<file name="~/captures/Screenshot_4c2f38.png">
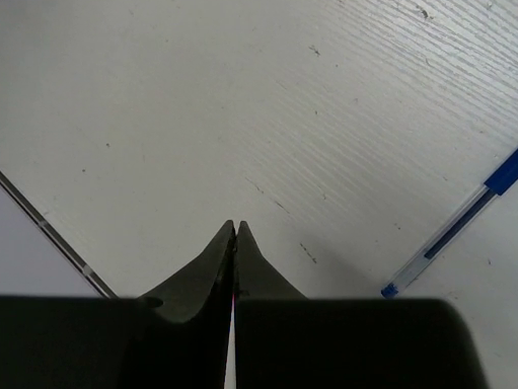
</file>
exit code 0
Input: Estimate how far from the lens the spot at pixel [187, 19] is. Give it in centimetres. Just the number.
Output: 26.8
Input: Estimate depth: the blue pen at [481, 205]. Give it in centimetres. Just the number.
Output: 21.1
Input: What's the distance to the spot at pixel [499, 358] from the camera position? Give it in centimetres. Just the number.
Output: 22.1
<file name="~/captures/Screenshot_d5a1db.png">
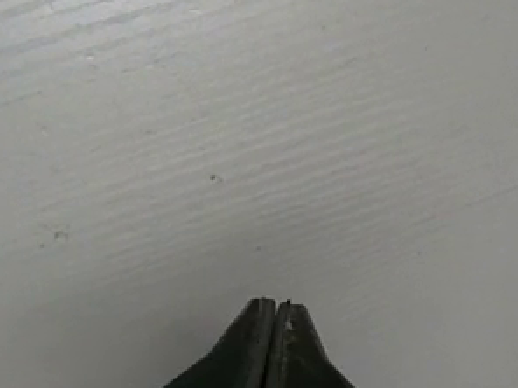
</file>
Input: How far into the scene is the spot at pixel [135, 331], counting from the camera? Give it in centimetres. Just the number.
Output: 23.7
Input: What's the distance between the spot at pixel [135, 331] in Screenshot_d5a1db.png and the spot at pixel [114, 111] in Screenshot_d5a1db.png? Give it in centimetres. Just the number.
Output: 7.5
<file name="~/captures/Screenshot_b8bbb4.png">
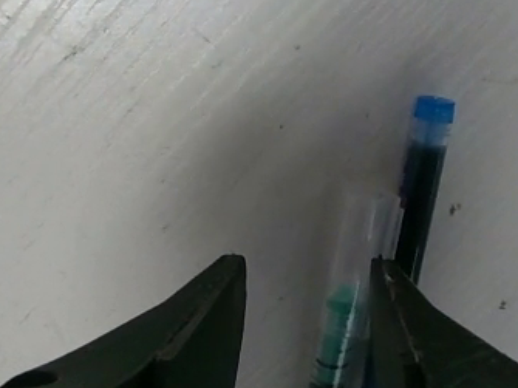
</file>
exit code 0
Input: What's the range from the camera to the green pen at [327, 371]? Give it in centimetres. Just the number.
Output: 16.7
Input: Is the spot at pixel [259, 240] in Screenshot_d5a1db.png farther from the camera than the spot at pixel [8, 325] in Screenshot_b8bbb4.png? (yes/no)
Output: Yes.
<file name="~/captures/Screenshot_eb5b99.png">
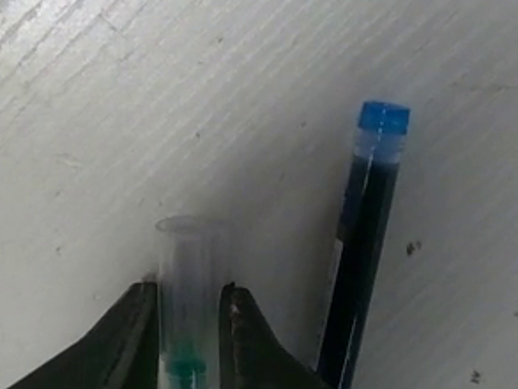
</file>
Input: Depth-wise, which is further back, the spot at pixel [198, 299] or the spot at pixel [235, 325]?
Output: spot at pixel [198, 299]
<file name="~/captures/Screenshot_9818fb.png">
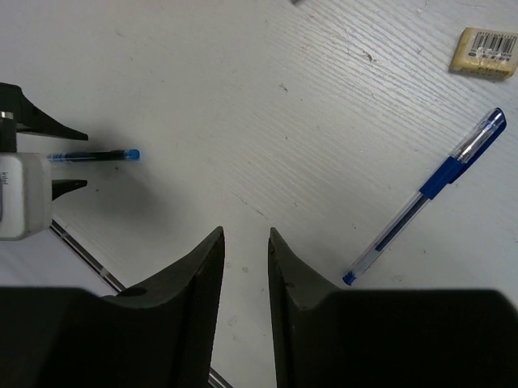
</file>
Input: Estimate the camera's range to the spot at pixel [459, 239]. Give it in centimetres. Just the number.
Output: 21.1
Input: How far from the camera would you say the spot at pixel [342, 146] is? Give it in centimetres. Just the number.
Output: 22.8
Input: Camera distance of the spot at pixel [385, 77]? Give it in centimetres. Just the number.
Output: 21.1
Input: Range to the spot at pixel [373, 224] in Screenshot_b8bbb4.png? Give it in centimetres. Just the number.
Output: 15.6
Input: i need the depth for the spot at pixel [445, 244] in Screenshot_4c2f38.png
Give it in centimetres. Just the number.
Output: 22.2
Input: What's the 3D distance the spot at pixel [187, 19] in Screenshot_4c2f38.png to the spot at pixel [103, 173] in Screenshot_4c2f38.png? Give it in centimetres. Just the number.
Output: 13.7
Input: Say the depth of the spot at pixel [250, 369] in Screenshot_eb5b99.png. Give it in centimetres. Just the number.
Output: 9.6
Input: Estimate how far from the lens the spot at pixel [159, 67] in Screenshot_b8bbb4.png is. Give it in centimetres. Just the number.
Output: 14.5
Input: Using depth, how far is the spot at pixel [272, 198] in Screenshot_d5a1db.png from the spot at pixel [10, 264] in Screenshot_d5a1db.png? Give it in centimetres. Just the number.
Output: 8.9
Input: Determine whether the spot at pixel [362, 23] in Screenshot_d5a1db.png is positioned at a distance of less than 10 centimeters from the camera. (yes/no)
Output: No.
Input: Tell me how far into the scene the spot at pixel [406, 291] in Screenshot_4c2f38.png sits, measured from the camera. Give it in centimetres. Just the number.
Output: 23.6
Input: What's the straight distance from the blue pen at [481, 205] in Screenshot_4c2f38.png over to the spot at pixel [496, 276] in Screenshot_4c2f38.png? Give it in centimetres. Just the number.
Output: 4.0
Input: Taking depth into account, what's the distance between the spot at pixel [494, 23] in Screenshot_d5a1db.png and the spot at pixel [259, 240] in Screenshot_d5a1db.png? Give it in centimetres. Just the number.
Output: 11.0
